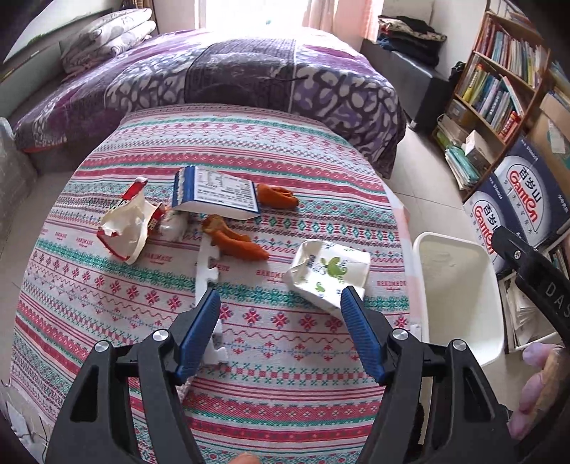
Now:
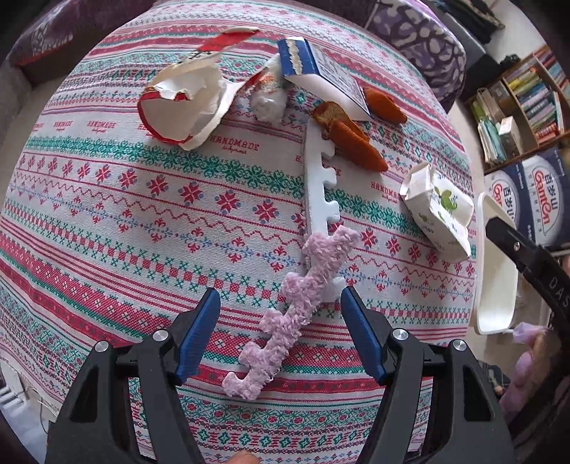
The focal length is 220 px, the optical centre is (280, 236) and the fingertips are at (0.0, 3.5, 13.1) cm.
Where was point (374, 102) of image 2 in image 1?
[265, 196]
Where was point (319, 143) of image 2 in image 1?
[209, 249]
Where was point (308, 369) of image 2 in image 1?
[210, 414]
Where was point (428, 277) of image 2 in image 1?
[332, 342]
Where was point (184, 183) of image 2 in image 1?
[129, 286]
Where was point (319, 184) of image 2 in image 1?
[202, 282]
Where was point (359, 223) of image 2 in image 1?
[243, 305]
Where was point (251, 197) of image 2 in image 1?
[166, 294]
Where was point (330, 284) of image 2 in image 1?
[211, 351]
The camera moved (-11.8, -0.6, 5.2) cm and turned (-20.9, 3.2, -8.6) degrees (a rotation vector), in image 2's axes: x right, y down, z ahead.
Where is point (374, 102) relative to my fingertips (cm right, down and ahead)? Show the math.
Match in image 1: (265, 196)
Lens distortion: too large to triangulate
Depth by eye ≈ 18.2 cm
Right of the camera ≈ 9.7 cm
Down from the camera ≈ -13.9 cm
From the fingertips = (right, down, depth) − fingertips = (9.7, -13.9, 18.2) − (0.0, 3.5, 13.1) = (9.7, -17.4, 5.1) cm
Between the fingers? no
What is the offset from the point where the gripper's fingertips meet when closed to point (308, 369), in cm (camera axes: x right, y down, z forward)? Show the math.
Match in image 1: (210, 414)
Lens distortion: too large to triangulate
Depth by eye ≈ 14.4 cm
Right of the camera ≈ 2.1 cm
Down from the camera ≈ 10.1 cm
From the fingertips = (right, down, depth) − fingertips = (2.1, 10.1, 14.4) − (0.0, 3.5, 13.1) = (2.1, 6.6, 1.3) cm
Between the fingers? no
